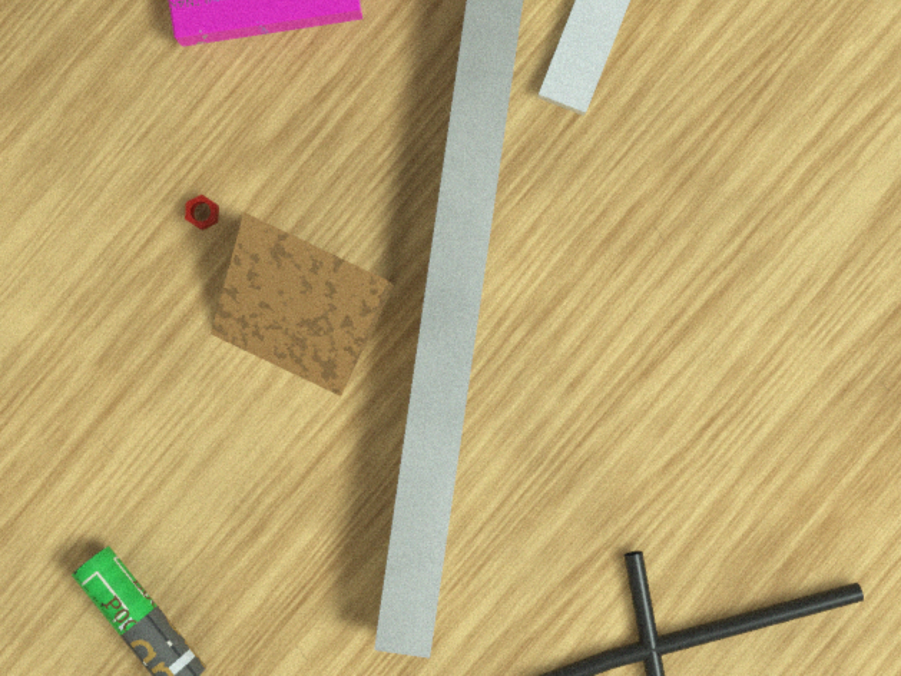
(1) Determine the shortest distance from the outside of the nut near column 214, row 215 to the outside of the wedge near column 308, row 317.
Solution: About 13 millimeters
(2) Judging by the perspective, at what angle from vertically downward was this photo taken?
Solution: About 0 degrees
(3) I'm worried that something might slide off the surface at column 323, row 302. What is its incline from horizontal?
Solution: About 40 degrees
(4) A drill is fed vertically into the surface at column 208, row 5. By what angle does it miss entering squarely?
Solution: About 0 degrees
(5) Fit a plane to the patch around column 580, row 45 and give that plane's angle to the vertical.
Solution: About 90 degrees
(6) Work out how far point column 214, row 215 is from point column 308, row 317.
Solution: About 47 millimeters
